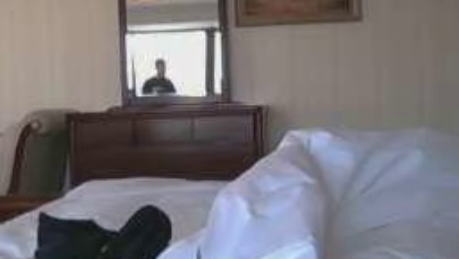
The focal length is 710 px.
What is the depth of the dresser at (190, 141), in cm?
417.2
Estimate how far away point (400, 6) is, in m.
4.416
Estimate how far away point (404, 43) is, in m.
4.420
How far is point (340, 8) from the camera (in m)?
4.444
